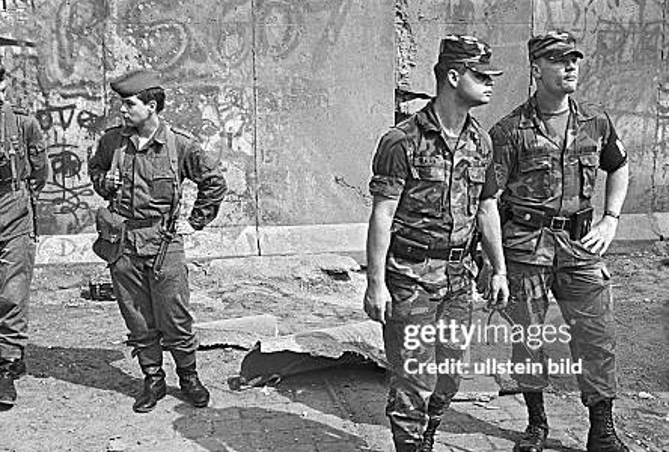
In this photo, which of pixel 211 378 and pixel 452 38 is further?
pixel 211 378

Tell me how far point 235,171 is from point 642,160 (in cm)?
468

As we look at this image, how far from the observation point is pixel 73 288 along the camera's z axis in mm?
8343

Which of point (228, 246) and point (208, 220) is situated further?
point (228, 246)

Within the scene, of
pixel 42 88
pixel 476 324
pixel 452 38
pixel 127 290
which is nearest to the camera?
pixel 452 38

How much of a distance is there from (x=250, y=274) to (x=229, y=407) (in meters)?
3.42

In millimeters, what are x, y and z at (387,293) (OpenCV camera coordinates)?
(258, 325, 4280)

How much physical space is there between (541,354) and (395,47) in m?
5.23

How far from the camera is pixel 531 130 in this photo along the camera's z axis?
476 centimetres

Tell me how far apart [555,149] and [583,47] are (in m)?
5.72

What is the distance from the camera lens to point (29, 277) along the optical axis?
577 cm

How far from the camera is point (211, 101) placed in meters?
9.09

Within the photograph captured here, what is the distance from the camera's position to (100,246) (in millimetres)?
5430

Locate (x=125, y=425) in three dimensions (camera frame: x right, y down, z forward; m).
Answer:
(-1.25, 1.20, 5.22)

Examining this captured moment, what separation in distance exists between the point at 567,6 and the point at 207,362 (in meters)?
5.98

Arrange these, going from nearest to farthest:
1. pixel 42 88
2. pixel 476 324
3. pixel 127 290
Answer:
1. pixel 127 290
2. pixel 476 324
3. pixel 42 88

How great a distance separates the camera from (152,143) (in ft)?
17.4

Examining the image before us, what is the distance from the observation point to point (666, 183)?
10.4 meters

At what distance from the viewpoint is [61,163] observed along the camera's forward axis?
888cm

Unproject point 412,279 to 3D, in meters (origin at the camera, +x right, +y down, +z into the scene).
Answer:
(0.37, 0.26, 4.22)

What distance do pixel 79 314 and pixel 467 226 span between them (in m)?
4.40

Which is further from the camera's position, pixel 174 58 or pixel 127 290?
pixel 174 58

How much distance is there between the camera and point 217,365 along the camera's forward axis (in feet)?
20.6
